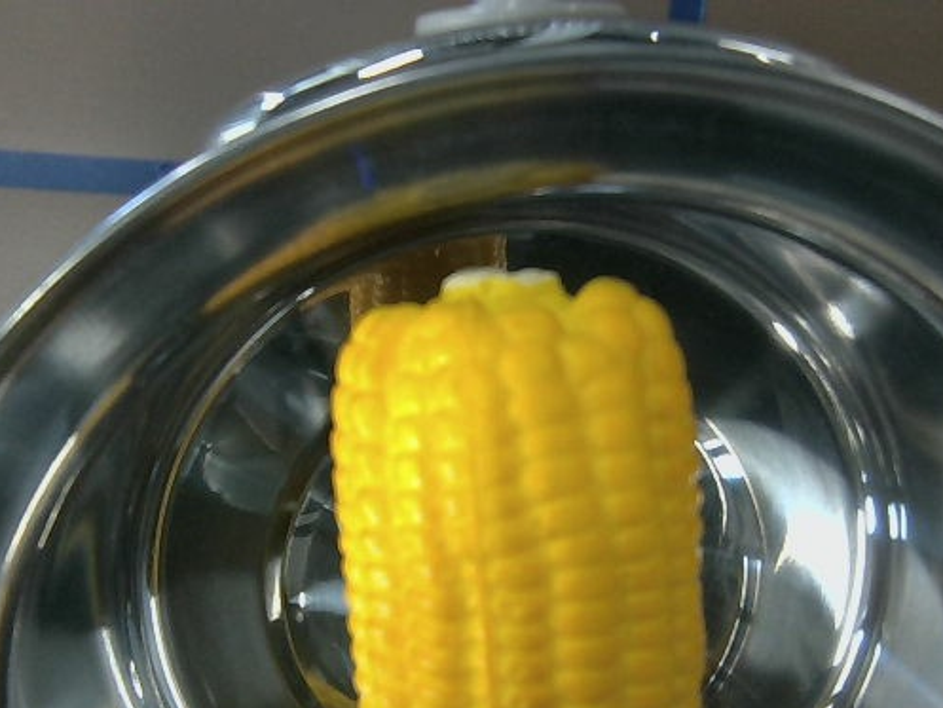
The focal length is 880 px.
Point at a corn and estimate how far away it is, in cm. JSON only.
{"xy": [513, 437], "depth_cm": 11.5}
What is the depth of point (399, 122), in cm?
12.4
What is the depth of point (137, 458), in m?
0.177
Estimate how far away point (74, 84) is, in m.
0.237
